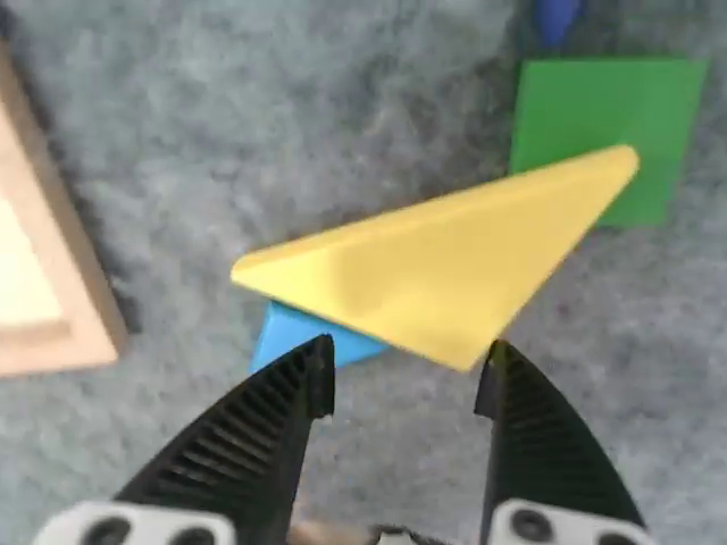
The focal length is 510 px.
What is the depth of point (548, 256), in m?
0.12
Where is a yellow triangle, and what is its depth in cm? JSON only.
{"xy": [444, 267], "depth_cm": 12.0}
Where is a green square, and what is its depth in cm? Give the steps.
Location: (609, 124)
Edge pixels: (514, 127), (686, 147)
Size in pixels = √((686 − 514)² + (147 − 127)²) = 173 px
True size ≈ 3.6 cm
Depth = focal length × true size ÷ size in pixels = 510 × 3.6 ÷ 173 = 10.6 cm
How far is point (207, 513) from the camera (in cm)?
7.4
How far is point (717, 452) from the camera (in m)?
0.16
